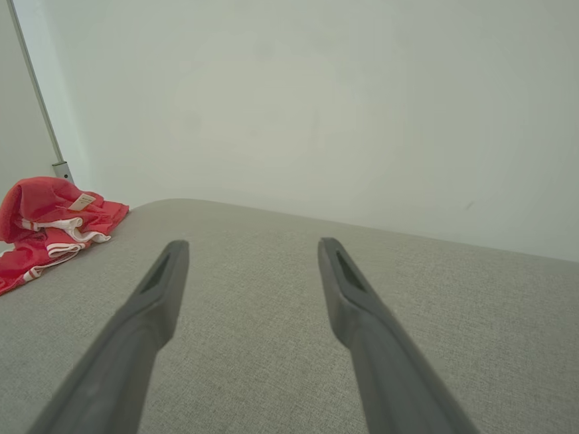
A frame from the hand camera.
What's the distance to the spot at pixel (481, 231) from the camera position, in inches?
I'd estimate 21.5 inches.
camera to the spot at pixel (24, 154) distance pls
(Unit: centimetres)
Depth: 94.1 centimetres.
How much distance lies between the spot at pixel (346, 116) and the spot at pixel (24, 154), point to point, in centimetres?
Roughly 97.9 centimetres.
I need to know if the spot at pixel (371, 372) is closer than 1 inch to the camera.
no
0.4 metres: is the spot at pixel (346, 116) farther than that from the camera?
yes
